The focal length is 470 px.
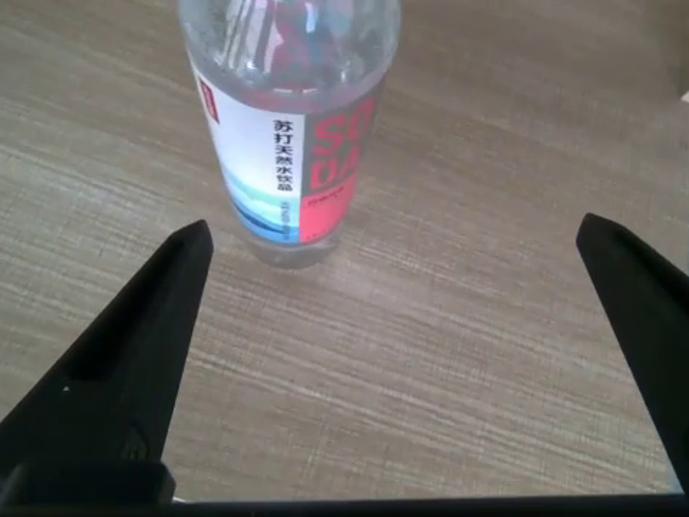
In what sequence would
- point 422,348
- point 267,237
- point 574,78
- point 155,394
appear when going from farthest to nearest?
point 574,78, point 422,348, point 267,237, point 155,394

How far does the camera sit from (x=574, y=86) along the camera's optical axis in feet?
1.10

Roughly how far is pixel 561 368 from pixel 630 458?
60 mm

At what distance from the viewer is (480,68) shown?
1.079ft

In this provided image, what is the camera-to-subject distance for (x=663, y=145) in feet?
1.08

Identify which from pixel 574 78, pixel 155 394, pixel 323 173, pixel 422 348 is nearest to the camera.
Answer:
pixel 155 394

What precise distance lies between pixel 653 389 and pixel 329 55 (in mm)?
100

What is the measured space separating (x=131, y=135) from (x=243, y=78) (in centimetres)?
19.3

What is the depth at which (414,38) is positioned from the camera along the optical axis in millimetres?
329

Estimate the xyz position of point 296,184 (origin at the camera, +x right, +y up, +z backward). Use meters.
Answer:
(-0.016, 0.025, -0.161)

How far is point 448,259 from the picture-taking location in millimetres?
280

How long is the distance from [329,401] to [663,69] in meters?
0.35

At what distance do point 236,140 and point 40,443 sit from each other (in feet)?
0.32

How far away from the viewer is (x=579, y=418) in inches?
10.23

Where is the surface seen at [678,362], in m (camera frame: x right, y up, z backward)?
(0.061, -0.019, -0.084)

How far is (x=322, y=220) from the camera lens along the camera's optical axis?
0.667ft

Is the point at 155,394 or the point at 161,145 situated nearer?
the point at 155,394

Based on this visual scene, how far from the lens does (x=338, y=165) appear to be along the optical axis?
0.518 ft

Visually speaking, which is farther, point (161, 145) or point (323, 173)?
point (161, 145)

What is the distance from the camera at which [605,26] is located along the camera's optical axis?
359 millimetres

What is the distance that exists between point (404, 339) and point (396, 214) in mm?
75

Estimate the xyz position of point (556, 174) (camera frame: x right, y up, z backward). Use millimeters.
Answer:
(141, 56, -310)

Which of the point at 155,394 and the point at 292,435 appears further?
the point at 292,435
